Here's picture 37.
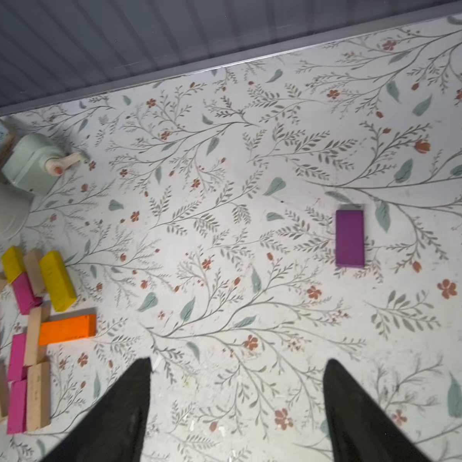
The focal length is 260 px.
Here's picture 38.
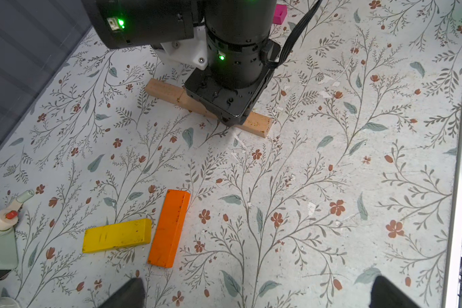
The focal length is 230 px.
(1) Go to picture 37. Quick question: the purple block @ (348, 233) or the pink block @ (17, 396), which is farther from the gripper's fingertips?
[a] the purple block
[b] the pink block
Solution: [b]
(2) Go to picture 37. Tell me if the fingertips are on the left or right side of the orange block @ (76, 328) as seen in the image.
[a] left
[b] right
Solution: [b]
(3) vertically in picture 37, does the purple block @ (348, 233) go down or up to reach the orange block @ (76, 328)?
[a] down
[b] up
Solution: [a]
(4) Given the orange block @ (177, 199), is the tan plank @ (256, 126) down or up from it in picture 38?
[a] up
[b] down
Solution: [a]
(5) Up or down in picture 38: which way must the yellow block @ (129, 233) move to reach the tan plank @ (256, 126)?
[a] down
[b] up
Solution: [b]
